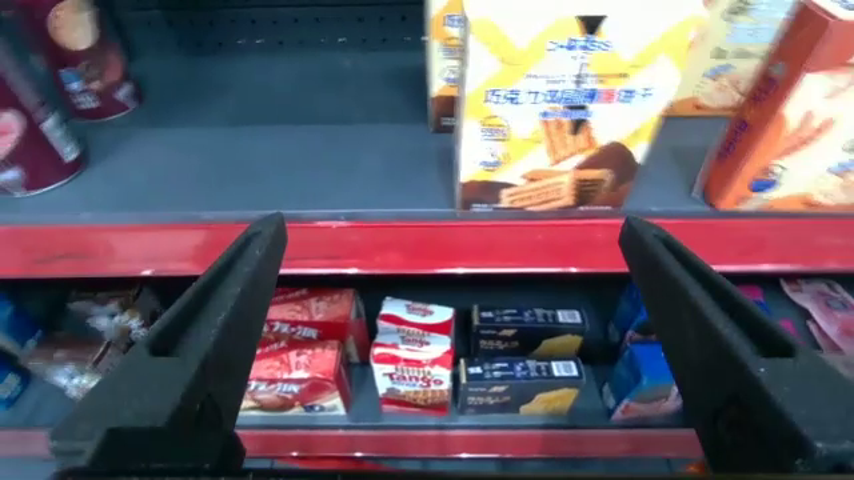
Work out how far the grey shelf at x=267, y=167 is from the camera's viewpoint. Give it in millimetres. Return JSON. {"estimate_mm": 365}
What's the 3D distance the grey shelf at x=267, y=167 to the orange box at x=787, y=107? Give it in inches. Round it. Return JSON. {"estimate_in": 14}
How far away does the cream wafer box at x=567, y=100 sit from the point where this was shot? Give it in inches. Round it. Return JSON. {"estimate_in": 10}
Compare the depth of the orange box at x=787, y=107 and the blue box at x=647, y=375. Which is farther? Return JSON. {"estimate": "blue box"}
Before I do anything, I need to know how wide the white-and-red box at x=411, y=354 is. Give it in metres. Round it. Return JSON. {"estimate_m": 0.10}
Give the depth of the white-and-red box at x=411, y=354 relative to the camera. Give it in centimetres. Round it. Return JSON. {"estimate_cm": 55}
